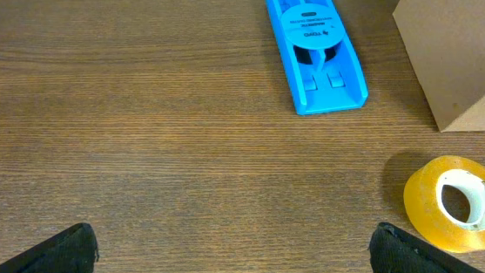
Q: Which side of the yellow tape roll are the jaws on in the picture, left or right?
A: left
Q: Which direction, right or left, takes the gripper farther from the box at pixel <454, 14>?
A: left
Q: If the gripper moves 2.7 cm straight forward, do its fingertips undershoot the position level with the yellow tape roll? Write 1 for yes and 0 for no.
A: 1
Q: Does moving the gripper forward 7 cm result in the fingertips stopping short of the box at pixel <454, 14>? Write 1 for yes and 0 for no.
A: 1
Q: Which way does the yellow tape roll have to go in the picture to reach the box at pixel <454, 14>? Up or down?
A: up
